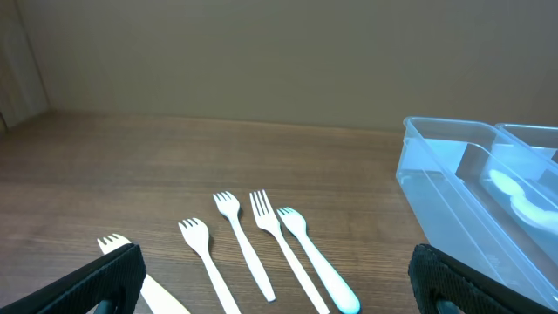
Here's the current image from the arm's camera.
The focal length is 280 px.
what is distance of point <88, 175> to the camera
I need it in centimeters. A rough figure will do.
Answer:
Looks like 42 centimeters.
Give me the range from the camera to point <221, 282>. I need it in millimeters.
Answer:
It's about 275 millimeters away.
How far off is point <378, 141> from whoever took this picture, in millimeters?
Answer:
569 millimeters.
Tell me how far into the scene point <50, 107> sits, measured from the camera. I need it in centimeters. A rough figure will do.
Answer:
Somewhere near 63 centimeters.
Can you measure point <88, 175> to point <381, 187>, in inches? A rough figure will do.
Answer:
17 inches
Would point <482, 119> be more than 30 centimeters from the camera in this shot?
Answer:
Yep
